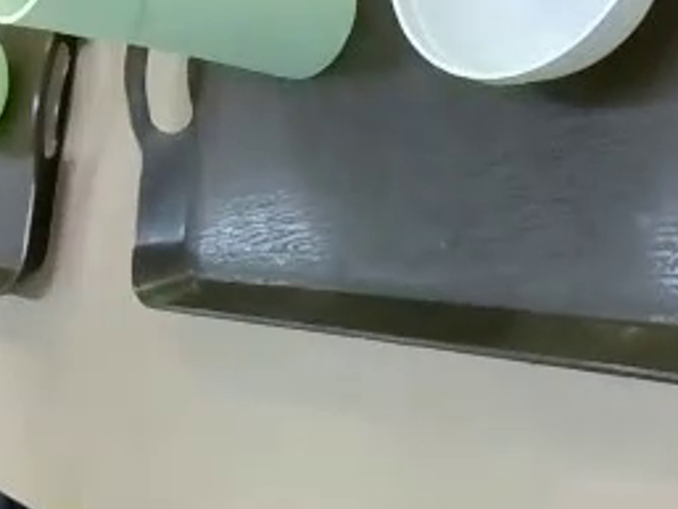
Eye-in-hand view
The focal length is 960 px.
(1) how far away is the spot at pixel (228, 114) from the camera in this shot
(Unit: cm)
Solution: Roughly 52.2 cm
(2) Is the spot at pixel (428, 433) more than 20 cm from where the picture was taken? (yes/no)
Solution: Yes
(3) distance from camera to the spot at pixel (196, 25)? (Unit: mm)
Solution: Roughly 408 mm
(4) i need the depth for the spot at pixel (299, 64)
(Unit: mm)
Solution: Roughly 461 mm
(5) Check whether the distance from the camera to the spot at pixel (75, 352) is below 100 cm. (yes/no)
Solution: Yes
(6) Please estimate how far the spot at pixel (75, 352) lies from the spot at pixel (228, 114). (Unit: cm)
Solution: Roughly 21.2 cm
